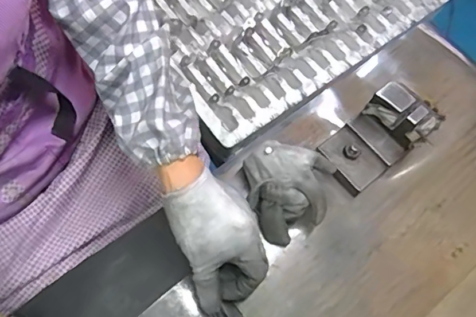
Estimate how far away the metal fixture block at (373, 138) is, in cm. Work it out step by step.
Edges: (335, 177), (421, 97)
Physical size ~ 11.9 cm
Size in the image = sqrt((421 - 335)**2 + (177 - 97)**2) = 117 px
Focal length ~ 450 px
Depth = focal length * physical size / size in the image = 450 * 11.9 / 117 = 45.8 cm
